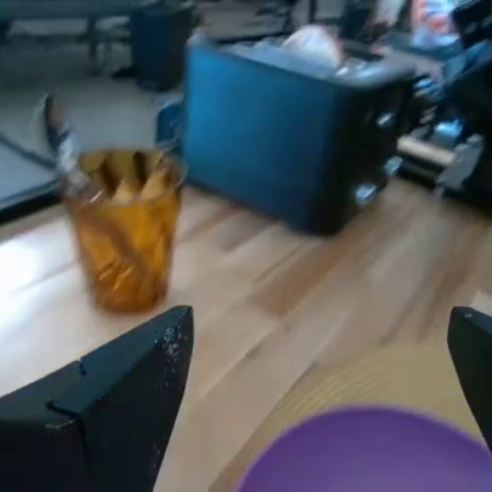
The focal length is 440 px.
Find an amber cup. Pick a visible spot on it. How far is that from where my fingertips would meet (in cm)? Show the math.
Where the fingertips would meet: pixel (328, 327), depth ≈ 11.0 cm
Amber cup: pixel (122, 212), depth ≈ 30.0 cm
Ahead = object depth − fingertip depth = 30.0 − 11.0 = 19.0 cm
Right of the fingertips ≈ -12.2 cm
Down from the fingertips ≈ -4.5 cm
Distance = √(ahead² + right² + down²) = √(19.0² + (-12.2)² + (-4.5)²) = 23.0 cm
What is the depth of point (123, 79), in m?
3.650
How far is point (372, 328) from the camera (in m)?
0.396
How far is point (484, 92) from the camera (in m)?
0.422
